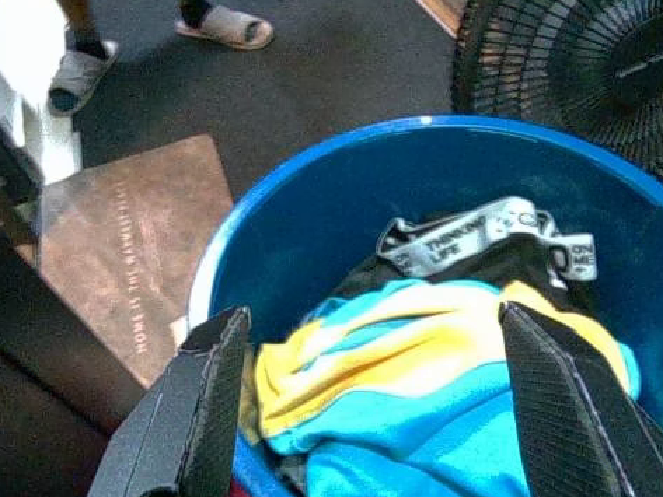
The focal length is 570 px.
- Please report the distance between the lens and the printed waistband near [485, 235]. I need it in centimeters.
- I'd estimate 44.6 centimeters.
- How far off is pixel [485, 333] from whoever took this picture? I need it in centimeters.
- The camera is 35.5 centimeters from pixel [485, 333].
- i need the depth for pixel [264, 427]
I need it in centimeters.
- Around 37.8 centimeters.
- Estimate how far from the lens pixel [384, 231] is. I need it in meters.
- About 0.480 meters.
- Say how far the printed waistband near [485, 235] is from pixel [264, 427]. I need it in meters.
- approx 0.218 meters
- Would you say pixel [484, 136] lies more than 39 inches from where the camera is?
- no
